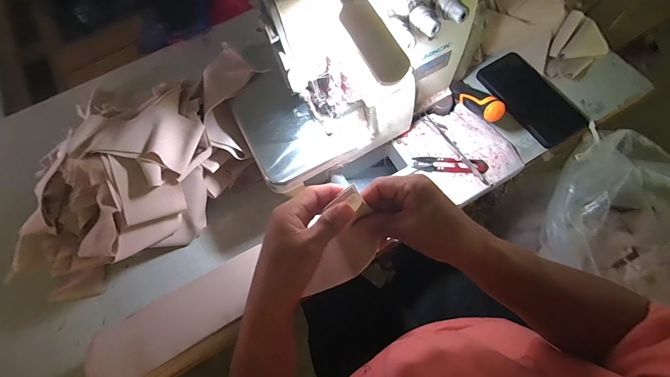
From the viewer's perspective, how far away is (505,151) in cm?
44.8

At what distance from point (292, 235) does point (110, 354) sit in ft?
0.876

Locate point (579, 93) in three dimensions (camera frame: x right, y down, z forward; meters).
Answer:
(0.389, -0.151, 0.481)

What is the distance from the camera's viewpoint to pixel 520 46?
491 mm

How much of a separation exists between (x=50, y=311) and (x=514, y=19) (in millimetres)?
792

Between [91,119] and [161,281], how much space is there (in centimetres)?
23.7

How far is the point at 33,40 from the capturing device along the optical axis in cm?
140.2

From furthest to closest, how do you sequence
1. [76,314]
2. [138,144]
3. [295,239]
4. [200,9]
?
[200,9]
[76,314]
[138,144]
[295,239]

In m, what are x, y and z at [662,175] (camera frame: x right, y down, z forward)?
(0.456, -0.018, 0.421)

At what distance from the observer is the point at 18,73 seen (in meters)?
1.360

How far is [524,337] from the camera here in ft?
1.161

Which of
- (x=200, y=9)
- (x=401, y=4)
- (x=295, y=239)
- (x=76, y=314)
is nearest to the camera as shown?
(x=295, y=239)

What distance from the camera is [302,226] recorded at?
255 millimetres

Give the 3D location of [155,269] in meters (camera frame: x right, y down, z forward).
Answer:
(-0.253, 0.115, 0.427)

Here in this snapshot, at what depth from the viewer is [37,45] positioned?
4.578ft

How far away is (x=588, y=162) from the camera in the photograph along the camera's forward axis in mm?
443

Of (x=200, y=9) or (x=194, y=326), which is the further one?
(x=200, y=9)

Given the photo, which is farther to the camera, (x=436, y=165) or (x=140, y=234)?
(x=436, y=165)

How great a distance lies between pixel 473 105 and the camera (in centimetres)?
43.4

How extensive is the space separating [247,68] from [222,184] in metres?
0.160

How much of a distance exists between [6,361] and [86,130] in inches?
12.39

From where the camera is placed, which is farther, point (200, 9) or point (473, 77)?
point (200, 9)

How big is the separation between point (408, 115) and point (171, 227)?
0.359 metres
